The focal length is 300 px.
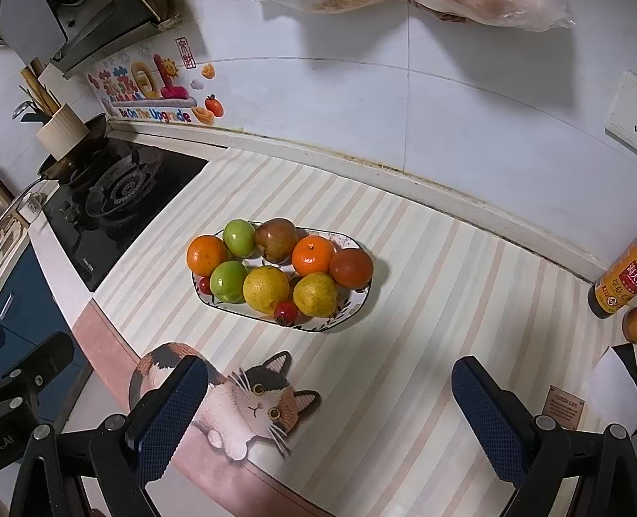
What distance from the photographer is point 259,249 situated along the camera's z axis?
43.7 cm

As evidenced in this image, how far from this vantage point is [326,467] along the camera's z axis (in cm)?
29.5

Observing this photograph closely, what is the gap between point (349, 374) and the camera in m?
0.357

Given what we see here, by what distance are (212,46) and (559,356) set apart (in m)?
0.785

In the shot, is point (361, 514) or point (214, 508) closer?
point (361, 514)

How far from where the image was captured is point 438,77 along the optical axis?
311mm

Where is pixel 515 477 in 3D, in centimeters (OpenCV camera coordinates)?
(5.5, 6.1, 5.4)

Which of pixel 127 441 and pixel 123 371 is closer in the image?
pixel 127 441

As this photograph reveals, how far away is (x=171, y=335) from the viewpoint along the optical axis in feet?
1.385

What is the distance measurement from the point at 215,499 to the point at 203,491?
0.77 inches

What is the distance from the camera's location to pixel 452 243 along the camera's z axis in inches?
17.39

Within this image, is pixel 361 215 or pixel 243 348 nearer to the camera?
pixel 243 348

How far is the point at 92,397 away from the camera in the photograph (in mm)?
1130

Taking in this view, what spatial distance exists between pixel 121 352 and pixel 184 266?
0.632 feet

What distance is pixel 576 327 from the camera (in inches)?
12.88

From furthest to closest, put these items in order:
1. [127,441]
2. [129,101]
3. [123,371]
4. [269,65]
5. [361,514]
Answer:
[129,101], [269,65], [123,371], [361,514], [127,441]

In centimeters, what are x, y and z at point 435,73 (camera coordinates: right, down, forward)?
(14.5, -23.7, 30.8)

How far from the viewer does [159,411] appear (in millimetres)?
75

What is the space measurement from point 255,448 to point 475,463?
0.274 m

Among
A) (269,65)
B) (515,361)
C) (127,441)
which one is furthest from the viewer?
(269,65)

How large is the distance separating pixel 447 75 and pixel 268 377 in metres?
0.453

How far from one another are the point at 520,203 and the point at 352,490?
0.461m

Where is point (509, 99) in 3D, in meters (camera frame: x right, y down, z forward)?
(0.227, -0.196, 0.274)
